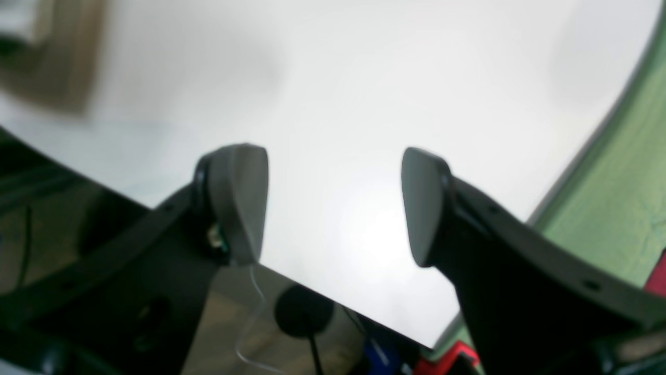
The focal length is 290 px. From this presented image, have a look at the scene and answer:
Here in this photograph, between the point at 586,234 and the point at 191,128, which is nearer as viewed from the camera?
the point at 191,128

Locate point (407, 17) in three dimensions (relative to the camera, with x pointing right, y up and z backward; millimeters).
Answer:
(45, 105, -175)

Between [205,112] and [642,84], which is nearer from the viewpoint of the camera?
[205,112]

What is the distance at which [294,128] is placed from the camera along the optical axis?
0.17 metres

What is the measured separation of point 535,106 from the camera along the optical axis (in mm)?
211

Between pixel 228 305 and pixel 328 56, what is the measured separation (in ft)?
3.17

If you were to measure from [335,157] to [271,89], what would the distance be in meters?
0.06

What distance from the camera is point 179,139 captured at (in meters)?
0.16

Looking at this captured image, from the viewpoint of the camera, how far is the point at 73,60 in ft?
0.46

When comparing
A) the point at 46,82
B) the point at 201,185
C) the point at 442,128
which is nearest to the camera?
the point at 201,185

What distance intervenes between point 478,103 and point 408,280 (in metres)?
0.14

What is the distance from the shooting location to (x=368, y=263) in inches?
8.28

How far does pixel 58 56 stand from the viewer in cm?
13.9

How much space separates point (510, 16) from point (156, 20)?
21.7cm

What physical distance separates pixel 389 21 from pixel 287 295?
956 millimetres

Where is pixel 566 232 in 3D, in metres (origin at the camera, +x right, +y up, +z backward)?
(0.201, -0.038, -0.244)

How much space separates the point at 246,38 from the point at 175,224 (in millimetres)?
126

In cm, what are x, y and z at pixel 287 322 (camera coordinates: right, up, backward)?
(-16.4, -47.2, -100.1)

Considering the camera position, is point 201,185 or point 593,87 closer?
point 201,185

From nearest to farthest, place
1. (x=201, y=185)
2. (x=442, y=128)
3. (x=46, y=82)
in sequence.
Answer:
(x=201, y=185), (x=46, y=82), (x=442, y=128)

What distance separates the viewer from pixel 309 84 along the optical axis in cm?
17.1

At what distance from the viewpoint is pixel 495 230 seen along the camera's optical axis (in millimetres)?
69

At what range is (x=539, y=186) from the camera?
23.0 cm
